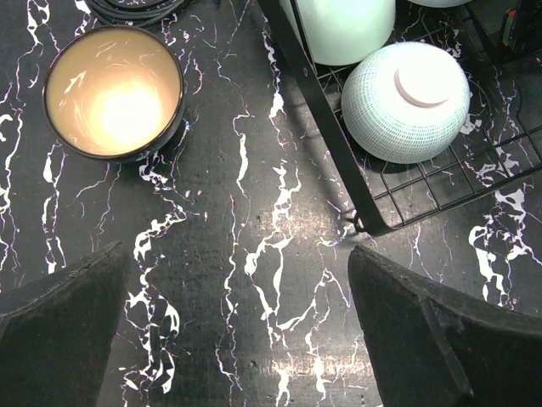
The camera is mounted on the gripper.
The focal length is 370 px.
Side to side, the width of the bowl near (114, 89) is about 12.2 cm.
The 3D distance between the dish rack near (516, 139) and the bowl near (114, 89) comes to 38.7 cm.
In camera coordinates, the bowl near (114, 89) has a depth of 31.3 cm.
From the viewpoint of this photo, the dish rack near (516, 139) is 36.0 cm away.
